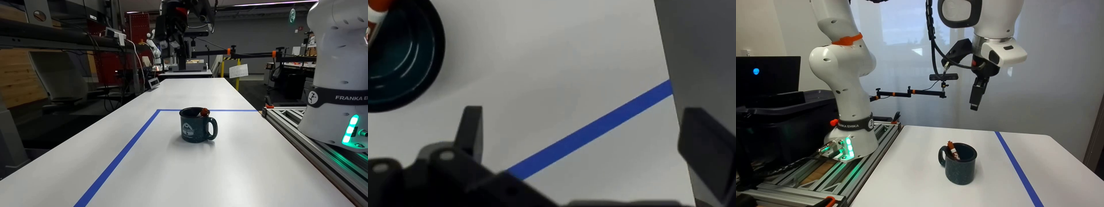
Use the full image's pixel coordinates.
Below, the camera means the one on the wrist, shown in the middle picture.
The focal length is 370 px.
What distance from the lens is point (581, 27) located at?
0.45 m

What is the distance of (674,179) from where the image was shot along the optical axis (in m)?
0.59

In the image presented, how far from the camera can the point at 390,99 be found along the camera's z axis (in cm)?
26.9

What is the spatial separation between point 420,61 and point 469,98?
0.10 meters

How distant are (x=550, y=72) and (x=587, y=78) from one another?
5.5cm

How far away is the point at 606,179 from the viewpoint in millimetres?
522

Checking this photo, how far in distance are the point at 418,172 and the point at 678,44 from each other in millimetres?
1285

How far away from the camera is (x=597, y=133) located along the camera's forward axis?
496 mm

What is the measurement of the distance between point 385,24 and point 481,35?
0.10 meters

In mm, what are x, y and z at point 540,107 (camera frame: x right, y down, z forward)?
(-14, 4, 443)

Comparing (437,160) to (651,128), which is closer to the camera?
(437,160)

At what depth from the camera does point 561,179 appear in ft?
1.59

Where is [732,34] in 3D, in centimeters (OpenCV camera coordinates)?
(51.1, -19.9, 111.1)

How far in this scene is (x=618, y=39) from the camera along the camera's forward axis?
0.48 m

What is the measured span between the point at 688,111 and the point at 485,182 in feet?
0.33

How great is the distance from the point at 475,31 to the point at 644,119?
0.27m

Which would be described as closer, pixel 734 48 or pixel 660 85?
pixel 660 85

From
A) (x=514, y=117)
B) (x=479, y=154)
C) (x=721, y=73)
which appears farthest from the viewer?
(x=721, y=73)

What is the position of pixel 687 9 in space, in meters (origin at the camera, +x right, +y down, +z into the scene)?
(0.422, -0.299, 1.203)

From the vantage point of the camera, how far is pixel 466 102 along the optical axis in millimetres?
394

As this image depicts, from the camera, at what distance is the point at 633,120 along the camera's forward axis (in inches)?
20.56

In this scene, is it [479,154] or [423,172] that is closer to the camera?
[423,172]

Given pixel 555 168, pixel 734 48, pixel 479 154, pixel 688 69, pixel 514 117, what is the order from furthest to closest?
pixel 688 69 > pixel 734 48 > pixel 555 168 > pixel 514 117 > pixel 479 154
